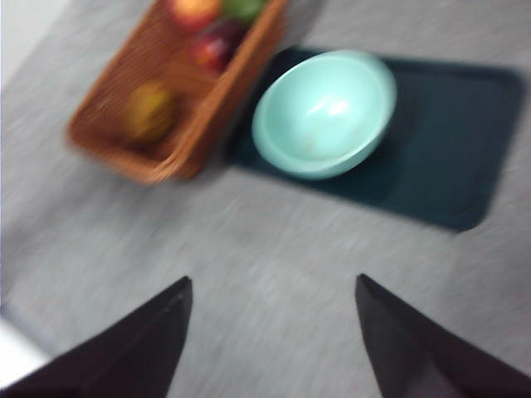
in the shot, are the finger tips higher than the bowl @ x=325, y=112 No.
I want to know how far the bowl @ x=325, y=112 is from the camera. Approximately 15.5 in.
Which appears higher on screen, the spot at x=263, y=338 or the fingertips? The fingertips.
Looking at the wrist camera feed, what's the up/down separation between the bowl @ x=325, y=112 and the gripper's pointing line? 0.5 in up.
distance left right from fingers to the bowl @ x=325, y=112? 2.2 in to the right.
